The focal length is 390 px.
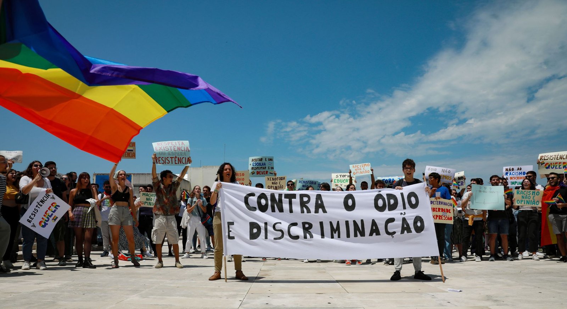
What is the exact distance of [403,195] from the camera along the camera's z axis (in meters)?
6.88

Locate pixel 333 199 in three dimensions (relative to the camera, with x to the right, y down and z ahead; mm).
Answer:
(898, 797, 6977)

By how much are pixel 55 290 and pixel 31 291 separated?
1.03 feet

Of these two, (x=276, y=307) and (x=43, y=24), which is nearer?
(x=43, y=24)

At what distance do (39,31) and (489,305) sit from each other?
17.8 ft

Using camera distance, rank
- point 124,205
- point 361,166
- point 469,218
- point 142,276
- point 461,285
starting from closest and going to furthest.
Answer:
1. point 461,285
2. point 142,276
3. point 124,205
4. point 469,218
5. point 361,166

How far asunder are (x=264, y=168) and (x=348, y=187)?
7794mm

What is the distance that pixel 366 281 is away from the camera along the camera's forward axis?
6652 millimetres

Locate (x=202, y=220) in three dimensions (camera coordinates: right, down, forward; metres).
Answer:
(-2.49, 2.05, 12.11)

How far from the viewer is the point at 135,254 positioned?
998 cm

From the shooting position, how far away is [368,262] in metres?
10.6

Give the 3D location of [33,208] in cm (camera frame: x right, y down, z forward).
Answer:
(-520, 113, 817)

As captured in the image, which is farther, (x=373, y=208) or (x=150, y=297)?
(x=373, y=208)

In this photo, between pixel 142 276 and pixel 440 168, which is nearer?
pixel 142 276

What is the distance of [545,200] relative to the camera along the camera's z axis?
9.92 meters

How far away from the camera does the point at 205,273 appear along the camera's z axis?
7750 millimetres

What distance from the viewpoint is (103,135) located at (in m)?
4.73

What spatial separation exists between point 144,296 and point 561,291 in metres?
5.77

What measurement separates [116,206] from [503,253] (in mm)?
9743

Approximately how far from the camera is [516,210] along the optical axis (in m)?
12.4

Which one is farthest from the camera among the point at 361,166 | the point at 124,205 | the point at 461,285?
the point at 361,166

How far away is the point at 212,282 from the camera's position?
655 cm

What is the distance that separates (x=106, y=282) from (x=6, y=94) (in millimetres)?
3506
